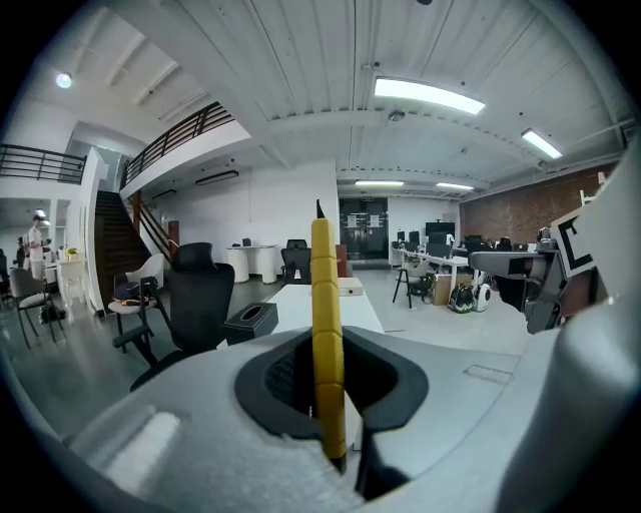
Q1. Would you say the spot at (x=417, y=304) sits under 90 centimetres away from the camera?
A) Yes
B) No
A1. B) No

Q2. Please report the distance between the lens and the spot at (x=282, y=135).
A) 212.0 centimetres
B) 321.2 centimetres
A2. A) 212.0 centimetres

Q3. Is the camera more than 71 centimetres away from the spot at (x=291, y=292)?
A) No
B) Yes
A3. B) Yes

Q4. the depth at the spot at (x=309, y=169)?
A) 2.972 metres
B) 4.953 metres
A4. A) 2.972 metres

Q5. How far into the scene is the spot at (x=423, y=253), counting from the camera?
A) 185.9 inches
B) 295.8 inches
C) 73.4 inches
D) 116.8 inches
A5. D) 116.8 inches

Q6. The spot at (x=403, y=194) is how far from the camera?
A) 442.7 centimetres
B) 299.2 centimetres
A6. A) 442.7 centimetres

